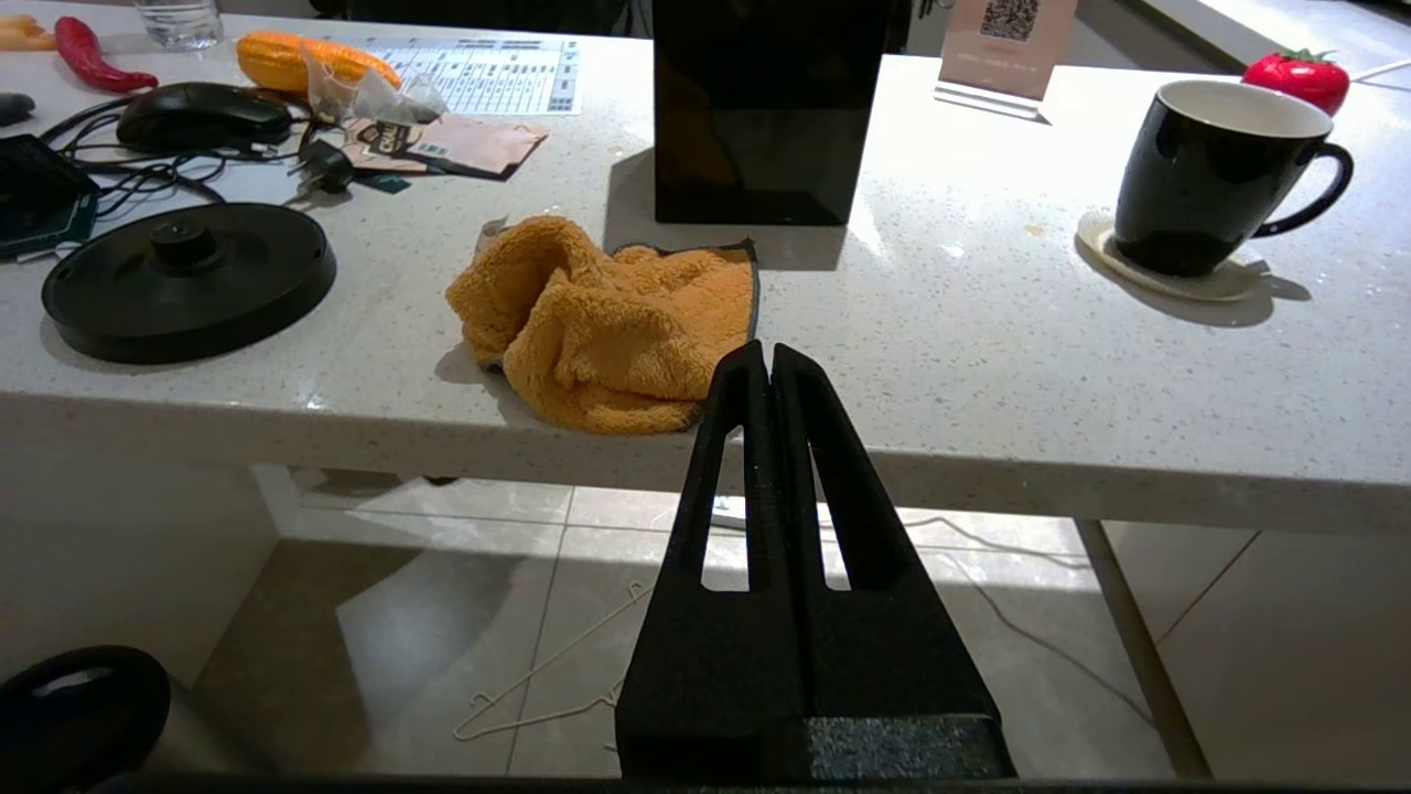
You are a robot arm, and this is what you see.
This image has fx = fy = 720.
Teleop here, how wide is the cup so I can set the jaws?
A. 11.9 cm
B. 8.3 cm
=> A.
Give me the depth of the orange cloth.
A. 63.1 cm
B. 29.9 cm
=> B.
